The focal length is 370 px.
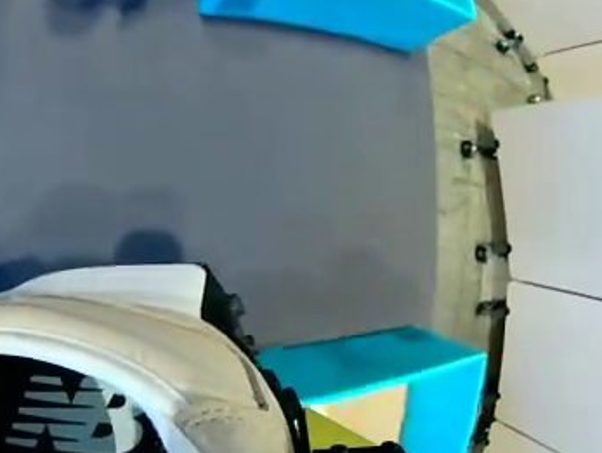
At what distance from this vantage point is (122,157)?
34.6cm

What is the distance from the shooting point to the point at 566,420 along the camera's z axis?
121.6cm

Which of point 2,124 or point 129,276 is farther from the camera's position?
point 2,124

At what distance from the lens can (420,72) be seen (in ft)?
1.636

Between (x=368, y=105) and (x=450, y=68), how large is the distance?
1.413 m

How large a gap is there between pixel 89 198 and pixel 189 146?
12.0 cm

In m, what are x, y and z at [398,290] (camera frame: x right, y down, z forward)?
(0.135, 0.086, 0.488)

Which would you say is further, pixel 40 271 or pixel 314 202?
pixel 314 202

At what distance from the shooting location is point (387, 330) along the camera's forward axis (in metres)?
0.482

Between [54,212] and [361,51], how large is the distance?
1.399 feet

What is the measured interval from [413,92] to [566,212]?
1.239 meters

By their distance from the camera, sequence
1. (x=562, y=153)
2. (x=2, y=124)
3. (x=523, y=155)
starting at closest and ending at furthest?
1. (x=2, y=124)
2. (x=562, y=153)
3. (x=523, y=155)

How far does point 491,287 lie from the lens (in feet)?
5.585

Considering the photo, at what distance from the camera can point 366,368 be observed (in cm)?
35.1

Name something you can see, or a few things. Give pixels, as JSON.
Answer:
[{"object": "shoe", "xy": [14, 372]}]

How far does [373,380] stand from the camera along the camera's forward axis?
318mm

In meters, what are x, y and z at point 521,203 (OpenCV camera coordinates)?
(1.032, -0.137, 1.496)

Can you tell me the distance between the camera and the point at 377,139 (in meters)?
0.468
